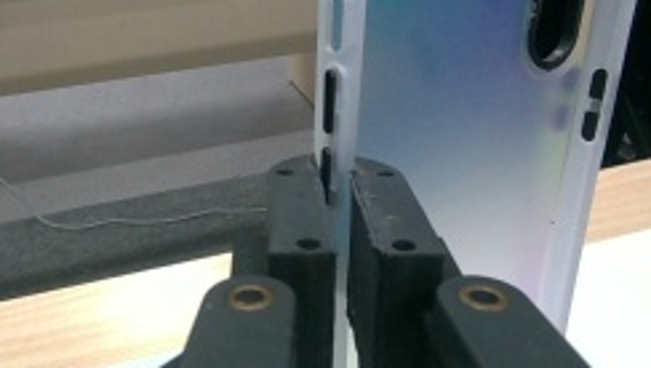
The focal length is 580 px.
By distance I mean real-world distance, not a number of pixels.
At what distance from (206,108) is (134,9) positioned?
2.310ft

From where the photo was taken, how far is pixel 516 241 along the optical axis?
0.15 metres

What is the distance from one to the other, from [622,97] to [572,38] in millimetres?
1433

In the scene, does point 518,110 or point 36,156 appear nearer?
point 518,110

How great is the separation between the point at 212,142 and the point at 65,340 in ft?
5.14

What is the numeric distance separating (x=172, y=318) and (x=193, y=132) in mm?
1628

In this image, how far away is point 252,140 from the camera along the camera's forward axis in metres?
1.92

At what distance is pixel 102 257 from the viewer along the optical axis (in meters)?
1.41

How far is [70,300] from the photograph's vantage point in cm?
39.8

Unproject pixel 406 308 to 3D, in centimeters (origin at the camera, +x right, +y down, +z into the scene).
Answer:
(1.0, 1.6, 7.5)

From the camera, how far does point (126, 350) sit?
359 mm

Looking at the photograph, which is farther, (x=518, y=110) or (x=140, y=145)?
(x=140, y=145)

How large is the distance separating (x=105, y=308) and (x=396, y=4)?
1.153ft

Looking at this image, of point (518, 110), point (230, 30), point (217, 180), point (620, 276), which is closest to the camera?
point (518, 110)

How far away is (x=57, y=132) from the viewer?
6.328ft

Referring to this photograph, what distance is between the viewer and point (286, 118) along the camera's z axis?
205.6cm

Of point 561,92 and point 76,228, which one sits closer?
point 561,92

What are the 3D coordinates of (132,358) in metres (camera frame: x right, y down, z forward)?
(-0.120, 0.108, 0.353)

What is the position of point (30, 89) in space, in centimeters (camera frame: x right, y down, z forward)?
(-75.8, -24.3, 142.4)

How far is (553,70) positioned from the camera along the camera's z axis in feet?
0.41

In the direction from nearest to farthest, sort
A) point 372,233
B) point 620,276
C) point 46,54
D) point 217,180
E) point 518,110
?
point 372,233
point 518,110
point 620,276
point 46,54
point 217,180

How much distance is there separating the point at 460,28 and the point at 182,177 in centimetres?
167.2

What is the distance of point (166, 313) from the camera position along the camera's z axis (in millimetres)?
391
